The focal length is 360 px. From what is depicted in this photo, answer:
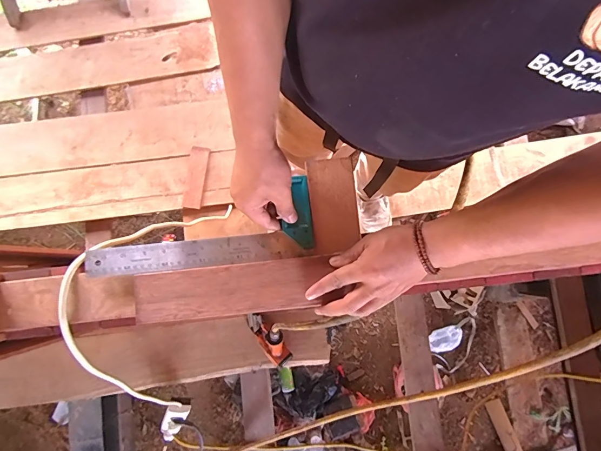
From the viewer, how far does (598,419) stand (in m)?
1.055

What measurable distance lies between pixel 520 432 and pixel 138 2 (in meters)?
2.581

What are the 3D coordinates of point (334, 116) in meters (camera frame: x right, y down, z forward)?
(0.033, -0.105, 0.347)

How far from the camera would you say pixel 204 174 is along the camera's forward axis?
1243 millimetres

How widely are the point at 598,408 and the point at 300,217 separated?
120.7 cm

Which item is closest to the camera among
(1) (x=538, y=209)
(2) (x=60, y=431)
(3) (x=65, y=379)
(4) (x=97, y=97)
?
(1) (x=538, y=209)

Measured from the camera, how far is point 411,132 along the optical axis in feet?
0.980

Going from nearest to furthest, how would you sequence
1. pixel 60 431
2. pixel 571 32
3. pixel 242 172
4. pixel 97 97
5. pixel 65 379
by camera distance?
pixel 571 32 < pixel 242 172 < pixel 65 379 < pixel 97 97 < pixel 60 431

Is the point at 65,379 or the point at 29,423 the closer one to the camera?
the point at 65,379

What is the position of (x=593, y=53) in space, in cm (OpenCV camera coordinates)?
(13.5, -7.9, 16.5)

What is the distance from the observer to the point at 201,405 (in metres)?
1.903

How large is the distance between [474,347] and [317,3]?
81.53 inches

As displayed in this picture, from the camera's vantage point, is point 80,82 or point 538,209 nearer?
point 538,209

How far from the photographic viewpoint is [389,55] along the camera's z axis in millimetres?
239

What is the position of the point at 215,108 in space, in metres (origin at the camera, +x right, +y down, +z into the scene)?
(-0.300, -0.415, 1.273)

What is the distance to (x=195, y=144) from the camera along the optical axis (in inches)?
49.36

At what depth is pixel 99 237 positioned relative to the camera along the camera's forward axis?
1243mm

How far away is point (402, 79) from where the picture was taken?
9.76 inches

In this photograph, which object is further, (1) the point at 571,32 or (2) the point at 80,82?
(2) the point at 80,82

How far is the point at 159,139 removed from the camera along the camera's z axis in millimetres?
1269

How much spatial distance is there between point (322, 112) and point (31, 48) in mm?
1557

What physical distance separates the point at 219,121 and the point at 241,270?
3.005 feet

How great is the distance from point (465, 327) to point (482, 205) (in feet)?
5.957
